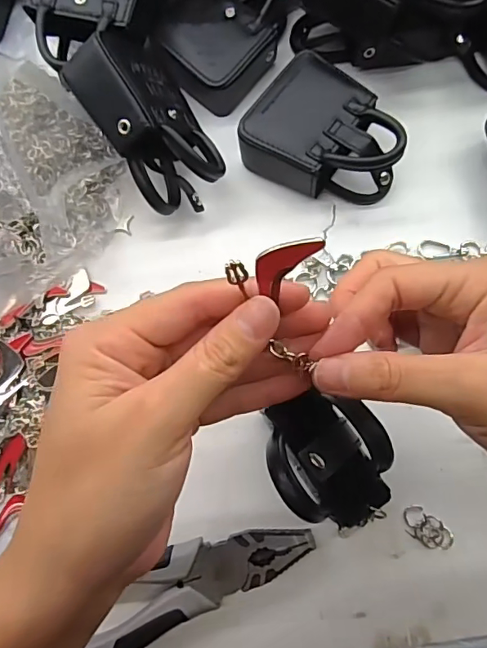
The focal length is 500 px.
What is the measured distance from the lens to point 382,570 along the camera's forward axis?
0.278 meters

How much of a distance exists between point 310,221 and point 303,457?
7.03 inches

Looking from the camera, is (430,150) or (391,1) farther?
(430,150)

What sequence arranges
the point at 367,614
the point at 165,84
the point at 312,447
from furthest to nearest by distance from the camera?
the point at 165,84
the point at 367,614
the point at 312,447

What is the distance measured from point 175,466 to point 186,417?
16 mm

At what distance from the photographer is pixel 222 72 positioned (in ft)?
1.058

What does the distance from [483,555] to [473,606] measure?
0.089ft

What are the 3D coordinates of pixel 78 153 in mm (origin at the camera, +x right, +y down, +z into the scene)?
(-111, -114, 332)

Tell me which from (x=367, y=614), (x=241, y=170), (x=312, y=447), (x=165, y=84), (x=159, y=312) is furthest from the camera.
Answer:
(x=241, y=170)

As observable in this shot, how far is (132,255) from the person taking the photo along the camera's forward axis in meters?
0.334

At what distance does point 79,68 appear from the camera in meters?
0.277

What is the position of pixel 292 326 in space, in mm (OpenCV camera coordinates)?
(19, 1, 194)

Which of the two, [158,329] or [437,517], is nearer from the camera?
[158,329]

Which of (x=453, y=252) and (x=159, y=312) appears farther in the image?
(x=453, y=252)

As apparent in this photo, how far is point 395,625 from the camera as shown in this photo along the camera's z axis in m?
0.270

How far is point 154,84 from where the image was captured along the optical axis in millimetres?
299

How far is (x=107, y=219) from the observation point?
1.091 ft

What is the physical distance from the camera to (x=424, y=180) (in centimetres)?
33.0

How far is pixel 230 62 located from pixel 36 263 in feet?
0.597

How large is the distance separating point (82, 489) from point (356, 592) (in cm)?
19.7

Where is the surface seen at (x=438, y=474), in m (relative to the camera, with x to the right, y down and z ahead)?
(0.114, 0.088, 0.289)

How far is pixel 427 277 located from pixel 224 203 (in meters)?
0.183

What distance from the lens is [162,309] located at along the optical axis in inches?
6.85
